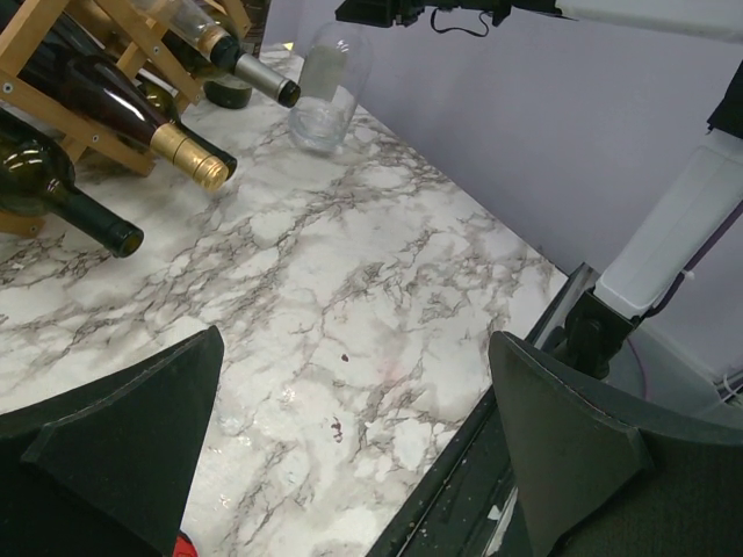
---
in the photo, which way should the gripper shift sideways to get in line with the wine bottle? left
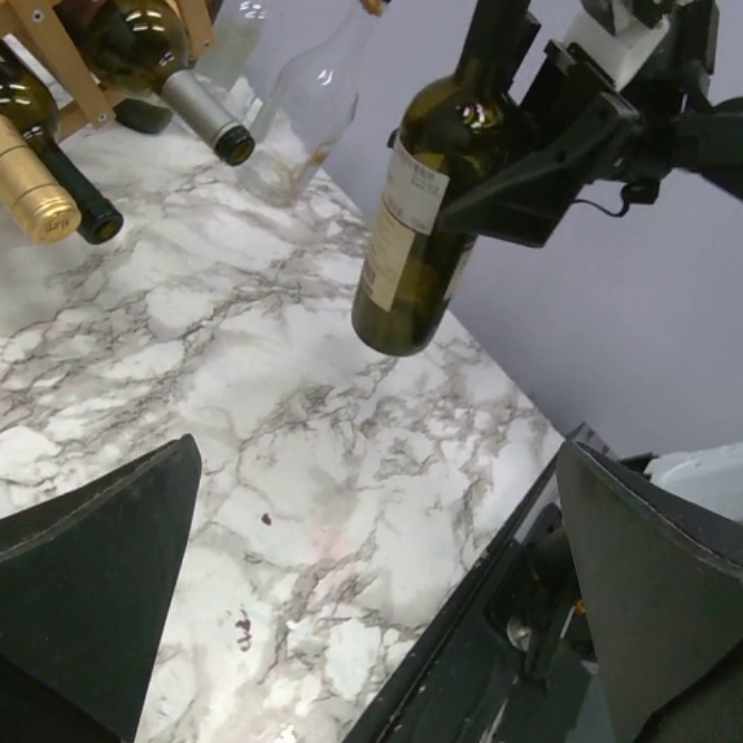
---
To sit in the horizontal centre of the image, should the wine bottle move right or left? right
